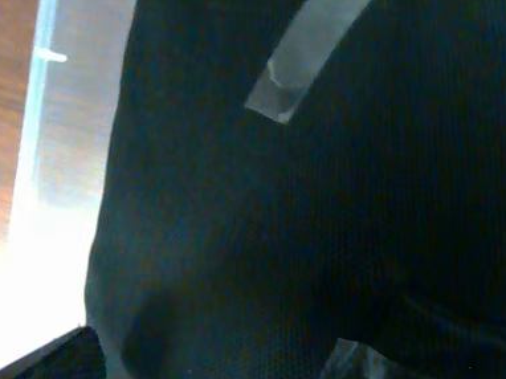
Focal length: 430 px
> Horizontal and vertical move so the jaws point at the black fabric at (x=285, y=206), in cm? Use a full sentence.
To aim the arm at the black fabric at (x=285, y=206), jog it 0 cm to the left and 3 cm up.
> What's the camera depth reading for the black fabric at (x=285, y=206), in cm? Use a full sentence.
The black fabric at (x=285, y=206) has a depth from the camera of 10 cm.
